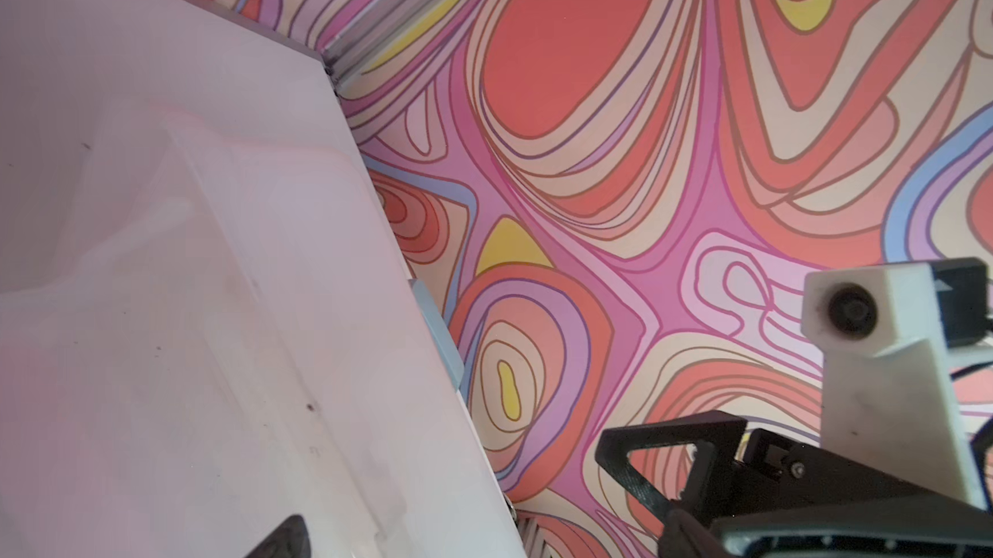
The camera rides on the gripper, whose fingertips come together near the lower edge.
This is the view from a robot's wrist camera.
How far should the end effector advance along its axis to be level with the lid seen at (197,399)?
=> About 6.1 in.
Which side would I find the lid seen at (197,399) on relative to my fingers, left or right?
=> Left.
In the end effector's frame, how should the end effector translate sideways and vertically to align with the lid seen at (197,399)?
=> 7.7 in to the left and 3.0 in down.
